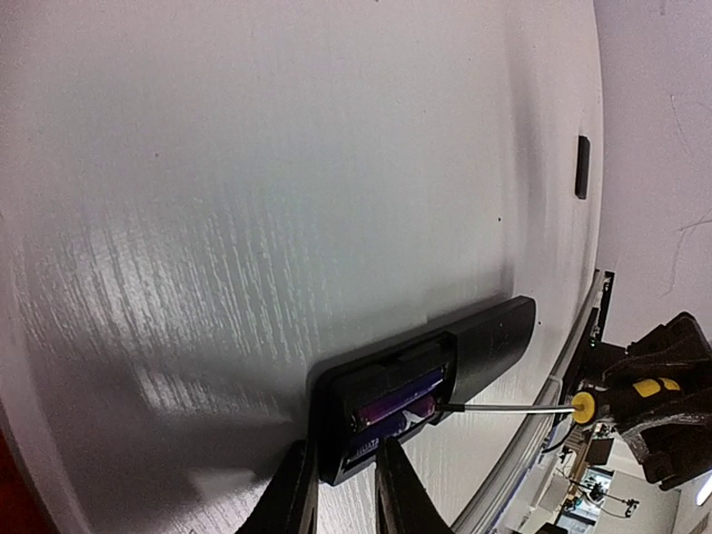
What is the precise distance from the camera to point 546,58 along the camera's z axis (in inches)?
7.79

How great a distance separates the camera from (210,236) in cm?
6.6

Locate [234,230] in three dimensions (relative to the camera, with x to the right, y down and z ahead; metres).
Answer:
(-0.021, -0.006, 0.070)

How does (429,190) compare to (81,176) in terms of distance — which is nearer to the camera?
(81,176)

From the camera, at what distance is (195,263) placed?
6.5 cm

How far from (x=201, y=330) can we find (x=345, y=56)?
0.069 m

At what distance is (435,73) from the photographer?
10.9cm

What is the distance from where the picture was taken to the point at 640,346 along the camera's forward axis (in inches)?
7.98

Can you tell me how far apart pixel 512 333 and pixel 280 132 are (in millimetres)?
142

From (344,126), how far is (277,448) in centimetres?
8.1

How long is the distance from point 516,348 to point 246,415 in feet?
0.464

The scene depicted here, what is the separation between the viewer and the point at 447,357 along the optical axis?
4.76 inches

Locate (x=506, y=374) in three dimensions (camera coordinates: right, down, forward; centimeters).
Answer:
(10.3, 7.3, 22.2)

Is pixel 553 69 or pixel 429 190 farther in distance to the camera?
pixel 553 69

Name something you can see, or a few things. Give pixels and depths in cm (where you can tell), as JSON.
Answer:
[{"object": "thin metal shaft", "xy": [501, 408]}, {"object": "remote control", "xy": [481, 343], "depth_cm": 13.9}, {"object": "batteries", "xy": [392, 403], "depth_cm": 10.1}]

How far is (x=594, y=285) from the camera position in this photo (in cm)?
53.0

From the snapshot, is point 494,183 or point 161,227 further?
point 494,183

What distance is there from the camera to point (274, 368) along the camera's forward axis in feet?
0.270
